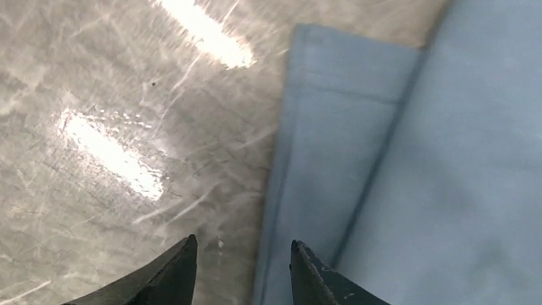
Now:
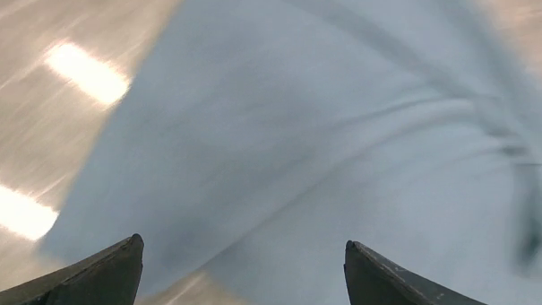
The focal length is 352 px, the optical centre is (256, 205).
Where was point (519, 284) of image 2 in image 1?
out of view
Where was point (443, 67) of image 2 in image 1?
out of view
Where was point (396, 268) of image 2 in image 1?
on the gripper
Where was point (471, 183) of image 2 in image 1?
out of view
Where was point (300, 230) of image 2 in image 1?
out of view
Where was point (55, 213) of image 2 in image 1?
out of view
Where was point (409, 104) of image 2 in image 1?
out of view
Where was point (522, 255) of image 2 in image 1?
out of view
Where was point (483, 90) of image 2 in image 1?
out of view
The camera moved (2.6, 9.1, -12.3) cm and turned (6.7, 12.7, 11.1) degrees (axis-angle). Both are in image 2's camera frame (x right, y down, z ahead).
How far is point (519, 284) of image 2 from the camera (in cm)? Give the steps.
Match in image 1: out of view, so can't triangulate
Depth by eye ≈ 44.2 cm
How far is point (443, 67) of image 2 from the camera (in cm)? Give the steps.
Match in image 1: out of view, so can't triangulate
Depth by eye ≈ 35.2 cm
